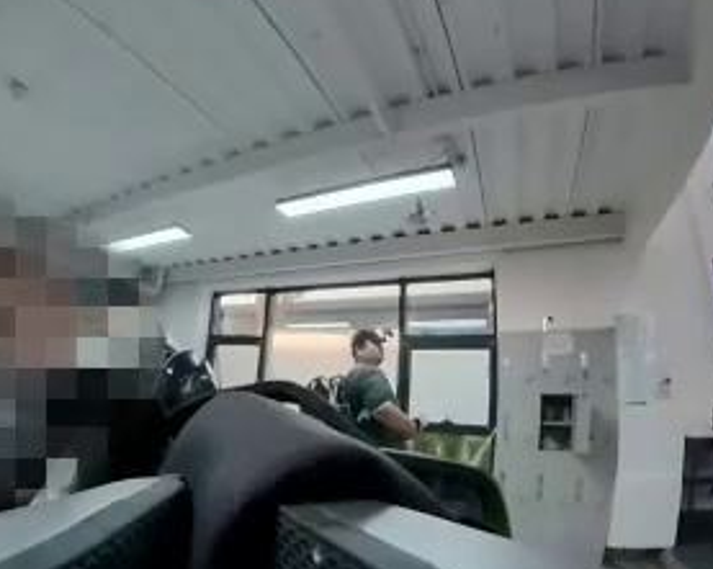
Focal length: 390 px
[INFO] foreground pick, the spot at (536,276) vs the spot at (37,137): The spot at (37,137).
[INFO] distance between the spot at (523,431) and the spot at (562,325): 3.4 ft.
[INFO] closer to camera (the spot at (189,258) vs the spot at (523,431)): The spot at (523,431).
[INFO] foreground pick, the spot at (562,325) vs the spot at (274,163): The spot at (274,163).
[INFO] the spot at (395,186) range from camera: 8.3 ft.
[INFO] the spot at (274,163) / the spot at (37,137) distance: 6.3 ft.
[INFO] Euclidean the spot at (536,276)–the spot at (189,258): 12.9 ft.
